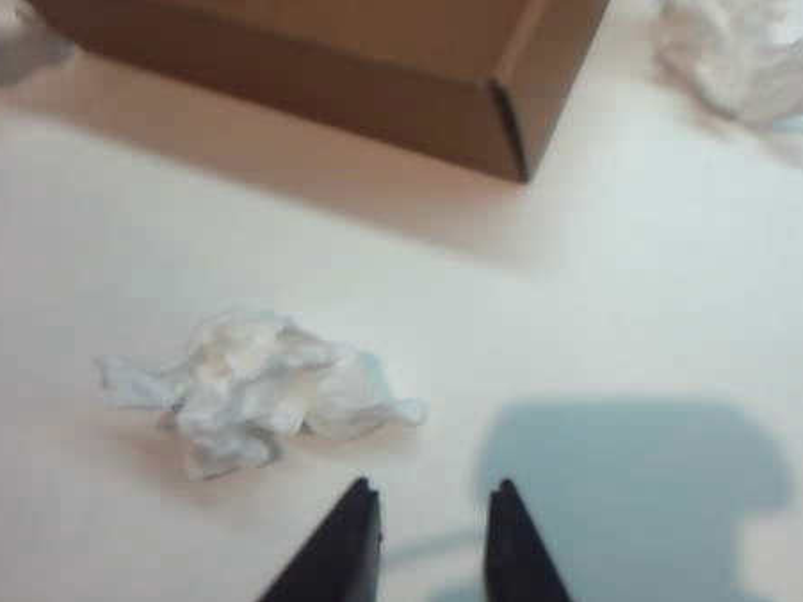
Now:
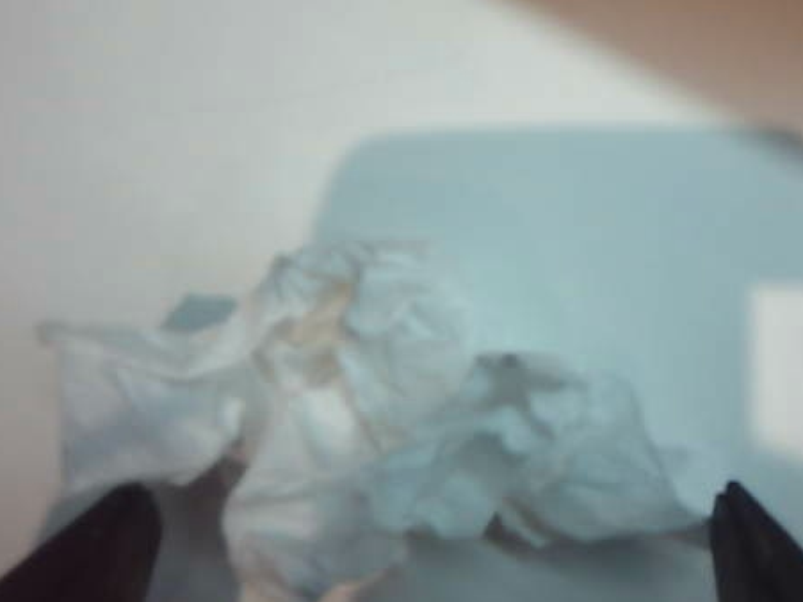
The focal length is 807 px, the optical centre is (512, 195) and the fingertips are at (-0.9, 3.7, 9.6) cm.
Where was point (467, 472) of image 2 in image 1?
[288, 401]
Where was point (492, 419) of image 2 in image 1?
[284, 358]
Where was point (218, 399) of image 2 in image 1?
[174, 384]
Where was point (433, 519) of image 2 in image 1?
[272, 421]
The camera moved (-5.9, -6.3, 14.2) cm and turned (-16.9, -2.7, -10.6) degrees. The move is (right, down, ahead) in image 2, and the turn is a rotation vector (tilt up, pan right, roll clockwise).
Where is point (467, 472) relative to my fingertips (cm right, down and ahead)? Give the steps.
In image 1: (288, 401)
Lens distortion: small
With the camera's turn undone = (288, 401) rotated by (16.9, 2.7, 10.6) degrees = (322, 120)
Parallax in y = 120 - 472 = -352 px
Pixels from centre = 120 - 195 = -75 px
Depth = (focal length · move down - pixels from centre · move ahead) / parallax = (807 · (-6.3) - (-75) · 14.2) / (-352) = (-5084.1 - (-1065)) / (-352) = -4019.1 / (-352) = 11.4 cm
Right of the camera = (x - centre x) · depth / focal length = (467 - 512) · 11.4 / 807 = -0.6 cm
Down from the camera = (y - centre y) · depth / focal length = (472 - 195) · 11.4 / 807 = 3.9 cm
From the fingertips = (right, down, depth) - fingertips = (-0.6, 3.9, 11.4) - (-0.9, 3.7, 9.6) = (0.3, 0.2, 1.8) cm
Between the fingers? maybe
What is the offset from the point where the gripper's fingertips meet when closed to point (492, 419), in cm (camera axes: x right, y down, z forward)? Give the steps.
In image 1: (284, 358)
Lens distortion: small
With the camera's turn undone = (284, 358) rotated by (16.9, 2.7, 10.6) degrees = (323, 78)
Parallax in y = 78 - 419 = -341 px
Pixels from centre = 78 - 195 = -117 px
Depth = (focal length · move down - pixels from centre · move ahead) / parallax = (807 · (-6.3) - (-117) · 14.2) / (-341) = (-5084.1 - (-1661.4)) / (-341) = -3422.7 / (-341) = 10.0 cm
Right of the camera = (x - centre x) · depth / focal length = (492 - 512) · 10.0 / 807 = -0.2 cm
Down from the camera = (y - centre y) · depth / focal length = (419 - 195) · 10.0 / 807 = 2.8 cm
From the fingertips = (right, down, depth) - fingertips = (-0.2, 2.8, 10.0) - (-0.9, 3.7, 9.6) = (0.7, -0.9, 0.4) cm
Between the fingers? maybe
